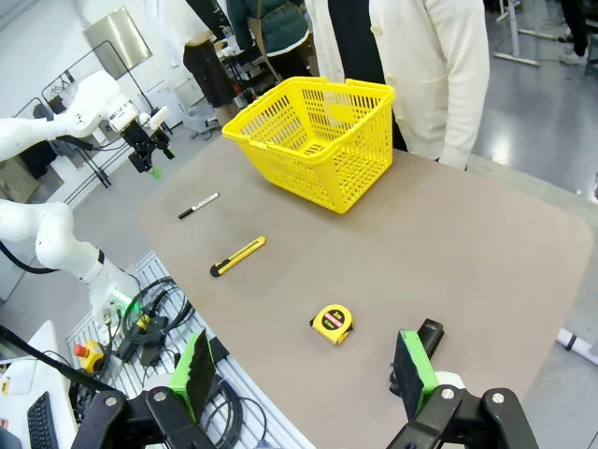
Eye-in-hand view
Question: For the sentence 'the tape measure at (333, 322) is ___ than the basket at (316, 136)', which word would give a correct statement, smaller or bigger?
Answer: Smaller.

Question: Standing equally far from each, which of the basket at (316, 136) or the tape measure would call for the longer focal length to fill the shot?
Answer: The tape measure.

